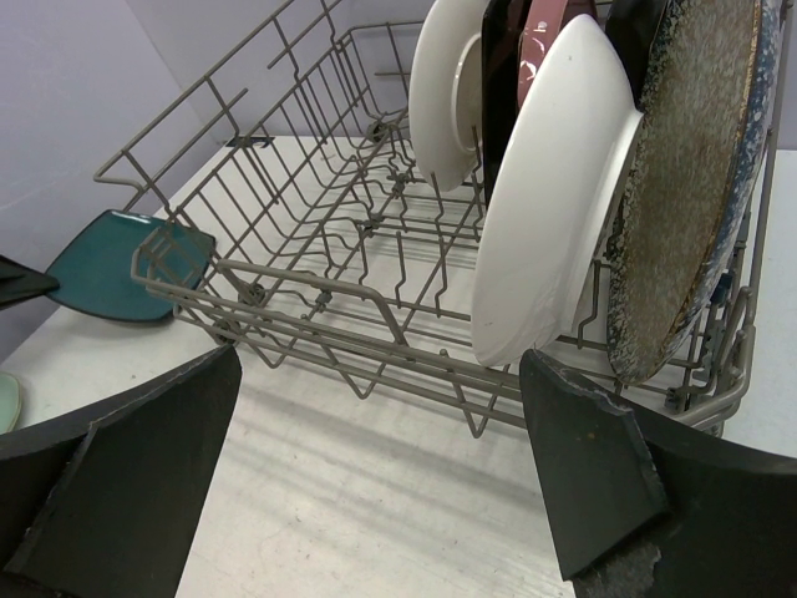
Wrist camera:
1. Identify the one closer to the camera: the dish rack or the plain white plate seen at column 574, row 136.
The plain white plate.
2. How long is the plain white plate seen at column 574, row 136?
About 158 millimeters.
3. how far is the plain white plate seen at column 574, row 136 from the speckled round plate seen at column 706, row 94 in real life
About 153 millimeters.
